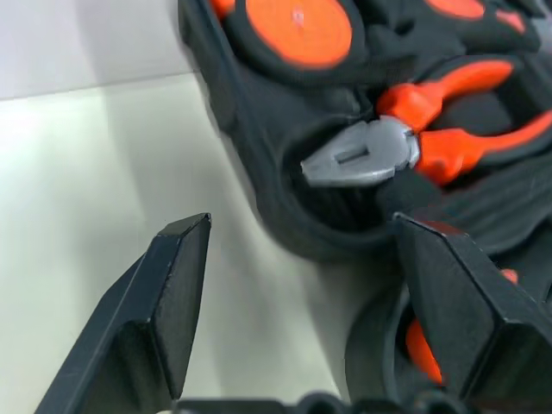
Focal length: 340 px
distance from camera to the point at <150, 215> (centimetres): 12
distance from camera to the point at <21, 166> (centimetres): 11
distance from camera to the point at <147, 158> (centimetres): 13
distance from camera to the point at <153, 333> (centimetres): 6
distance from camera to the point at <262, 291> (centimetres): 12
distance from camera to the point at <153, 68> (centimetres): 14
